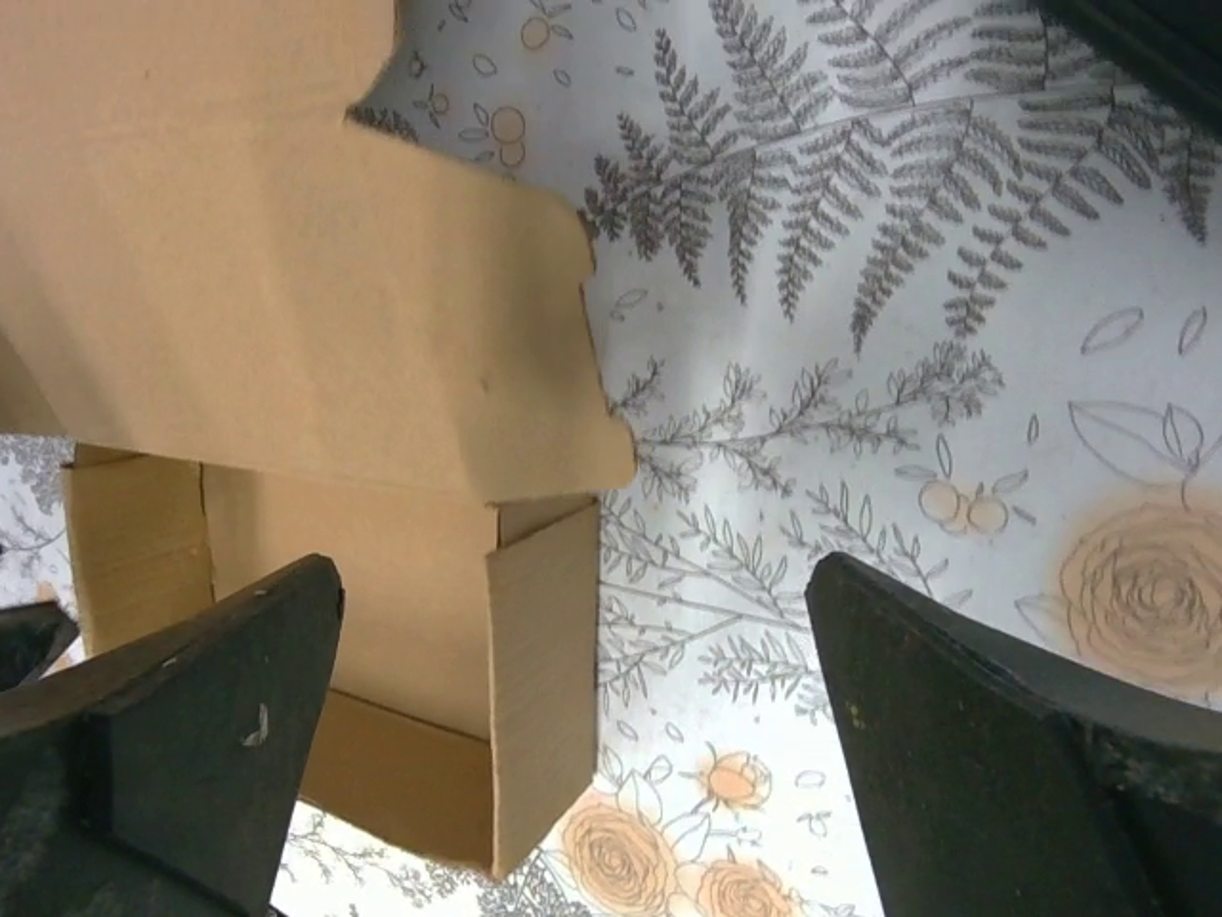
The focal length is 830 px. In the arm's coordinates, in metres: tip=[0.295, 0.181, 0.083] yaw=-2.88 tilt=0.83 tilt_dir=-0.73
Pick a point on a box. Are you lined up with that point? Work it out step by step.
Box: at (157, 268)
Going straight down, the gripper lands at: (732, 483)
Offset right in the image ≈ -0.114 m
Offset up in the image ≈ 0.055 m
Image right, in the arm's axes = (cos(yaw), sin(yaw)) = (cos(-2.88), sin(-2.88)) = (-0.966, -0.259)
Image up, in the arm's axes = (-sin(yaw), cos(yaw)) = (0.259, -0.966)
Move = offset right · image right + offset up · image up = -0.114 · (-0.966, -0.259) + 0.055 · (0.259, -0.966) = (0.124, -0.024) m
Target = tip + move = (0.295, 0.181) + (0.124, -0.024) = (0.419, 0.157) m
Length of the move = √(0.124² + (-0.024)²) = 0.126 m
Lined up (within 0.02 m)? 0.126 ≥ 0.02, so no
